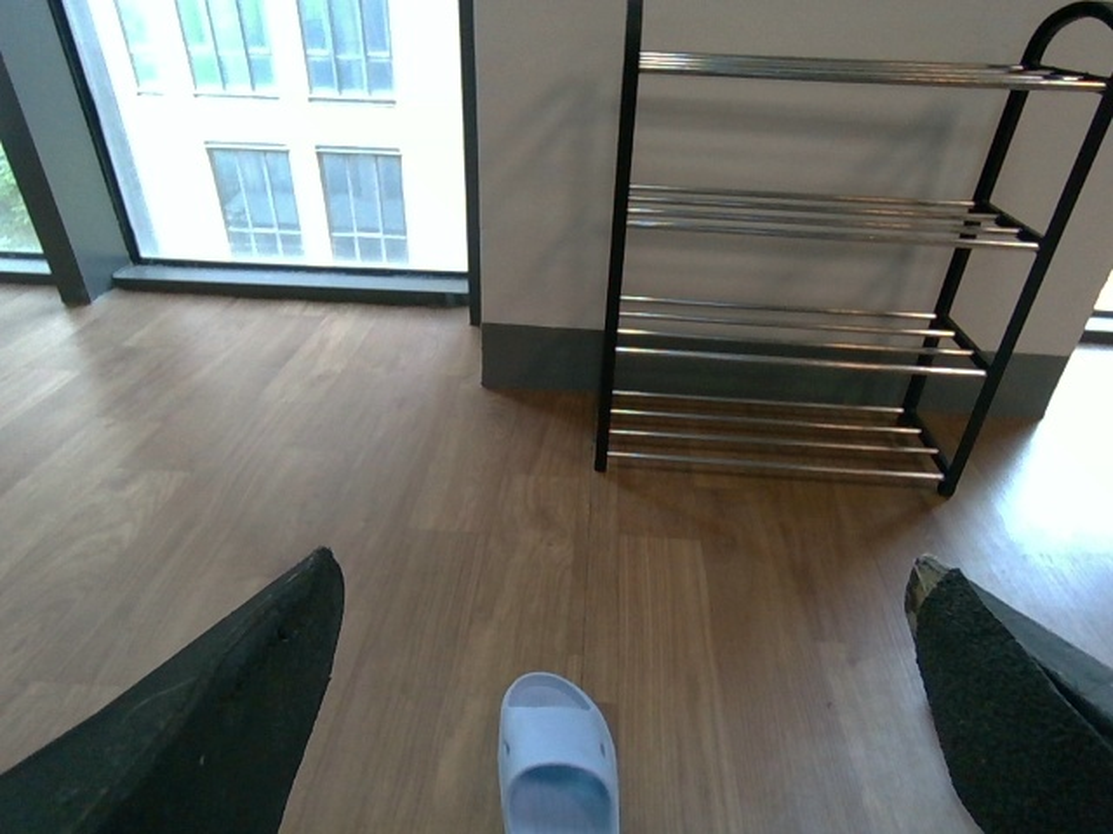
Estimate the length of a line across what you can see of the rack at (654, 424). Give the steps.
Physical span ≈ 48.0 cm
Opposite edges: (613, 219), (1055, 250)
Apparent span = √((1055 - 613)² + (250 - 219)²) = 443 px
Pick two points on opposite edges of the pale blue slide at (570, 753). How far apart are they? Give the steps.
Physical span ≈ 10.2 cm
Opposite edges: (499, 753), (614, 753)
Apparent span = 614 - 499 = 115 px
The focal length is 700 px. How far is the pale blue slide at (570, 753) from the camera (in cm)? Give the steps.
Distance from the camera = focal length × physical span / apparent span = 700 × 10.2 / 115 = 62.1 cm
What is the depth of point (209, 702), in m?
0.069
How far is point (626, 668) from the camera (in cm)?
71.7
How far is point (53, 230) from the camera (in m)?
1.471
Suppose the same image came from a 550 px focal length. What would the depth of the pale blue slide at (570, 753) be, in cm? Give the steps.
Distance from the camera = focal length × physical span / apparent span = 550 × 10.2 / 115 = 48.8 cm
